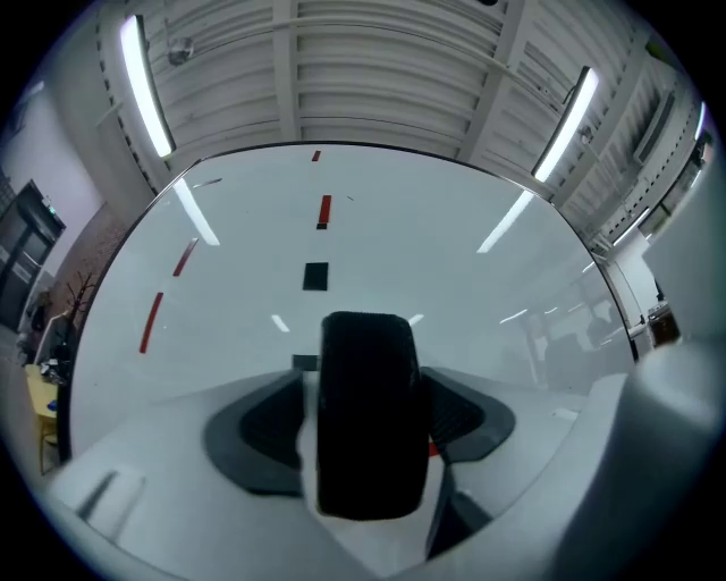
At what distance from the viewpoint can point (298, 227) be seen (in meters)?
0.17

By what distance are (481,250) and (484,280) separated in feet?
0.16

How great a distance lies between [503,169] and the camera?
1300 millimetres

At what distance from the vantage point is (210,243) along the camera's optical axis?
15.1cm

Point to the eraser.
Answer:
(366,415)

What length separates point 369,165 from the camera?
27.3cm

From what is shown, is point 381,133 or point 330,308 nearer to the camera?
point 330,308

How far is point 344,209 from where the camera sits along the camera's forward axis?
0.20m

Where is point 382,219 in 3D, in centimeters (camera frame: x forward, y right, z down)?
(19.2, 2.3, -8.2)

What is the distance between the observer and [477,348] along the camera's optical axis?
125 millimetres

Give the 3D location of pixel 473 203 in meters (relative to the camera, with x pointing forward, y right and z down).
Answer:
(0.250, 0.192, -0.149)

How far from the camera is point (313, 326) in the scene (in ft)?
0.40

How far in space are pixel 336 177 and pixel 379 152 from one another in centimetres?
17.2

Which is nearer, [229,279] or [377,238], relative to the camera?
[229,279]

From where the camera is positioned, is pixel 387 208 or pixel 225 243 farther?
pixel 387 208

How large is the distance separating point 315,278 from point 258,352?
7.4 centimetres

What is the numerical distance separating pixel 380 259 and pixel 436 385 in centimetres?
11.4

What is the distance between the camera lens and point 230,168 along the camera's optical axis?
249 millimetres
